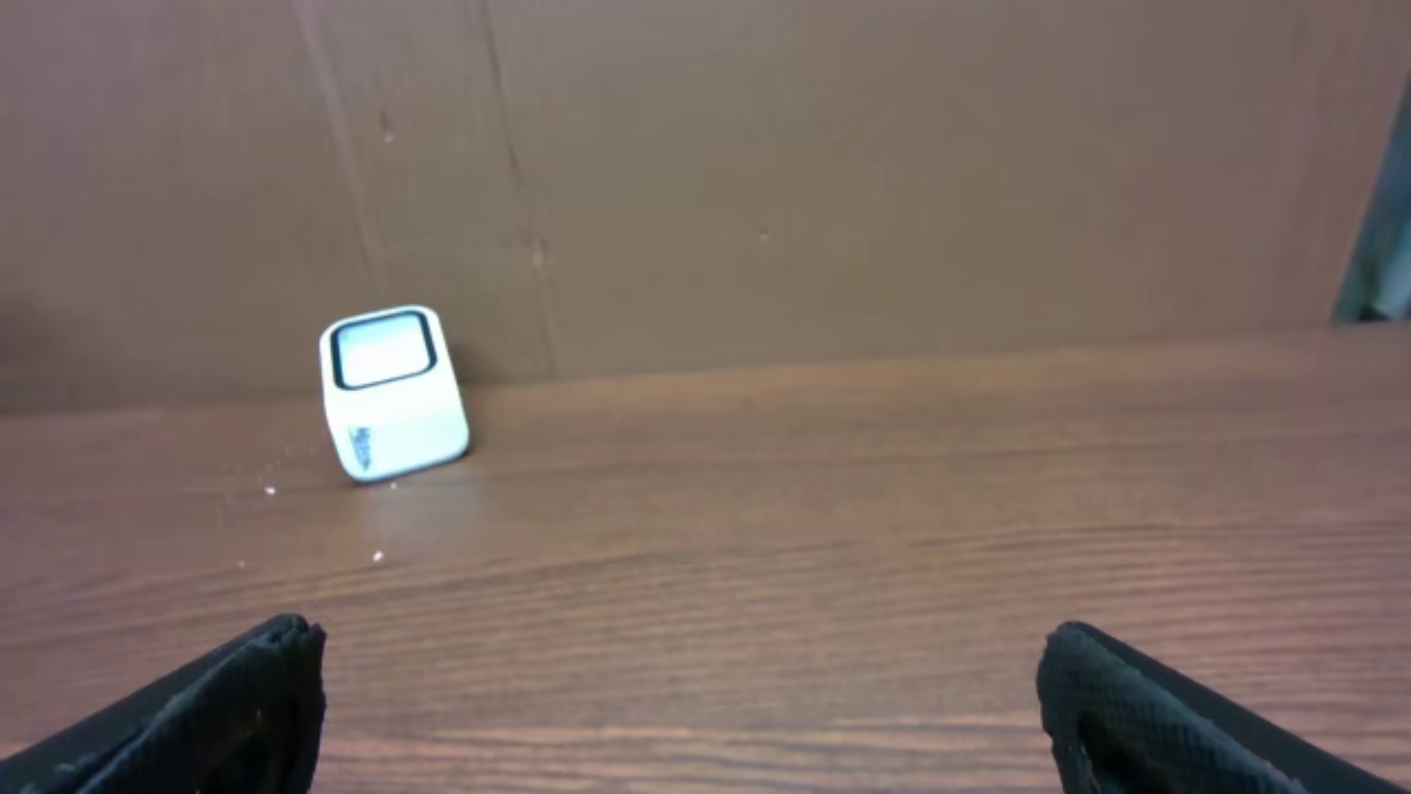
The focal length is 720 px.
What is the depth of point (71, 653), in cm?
37.9
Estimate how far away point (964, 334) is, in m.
0.608
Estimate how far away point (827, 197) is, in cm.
56.5
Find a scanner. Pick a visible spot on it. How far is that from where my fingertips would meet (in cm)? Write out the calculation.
Where the fingertips would meet: at (697, 656), depth ≈ 9.5 cm
Scanner: at (393, 391), depth ≈ 50.1 cm
Ahead = object depth − fingertip depth = 50.1 − 9.5 = 40.6 cm
Right of the fingertips ≈ -21.4 cm
Down from the fingertips ≈ -3.7 cm
Distance = √(ahead² + right² + down²) = √(40.6² + (-21.4)² + (-3.7)²) = 46.0 cm
